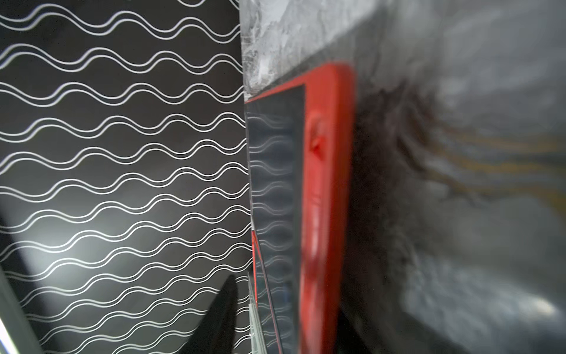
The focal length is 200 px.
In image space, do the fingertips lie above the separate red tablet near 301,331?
Yes.
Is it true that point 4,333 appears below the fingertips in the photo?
Yes.
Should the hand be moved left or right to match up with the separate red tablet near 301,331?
Right, no doubt.
